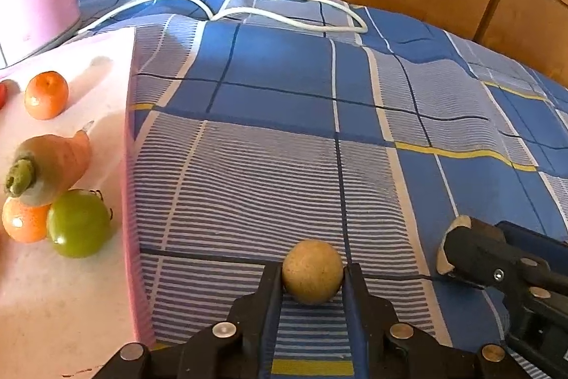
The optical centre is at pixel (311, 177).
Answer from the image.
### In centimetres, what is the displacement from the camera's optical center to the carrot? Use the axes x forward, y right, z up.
(8.3, -9.7, 0.8)

